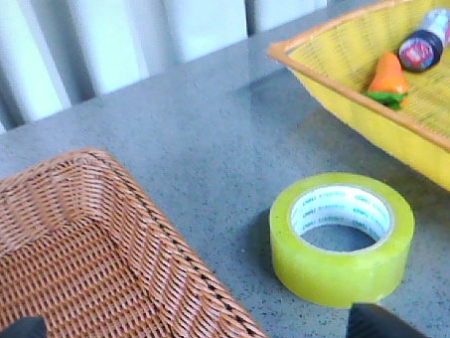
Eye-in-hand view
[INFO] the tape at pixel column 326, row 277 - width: 10.2cm
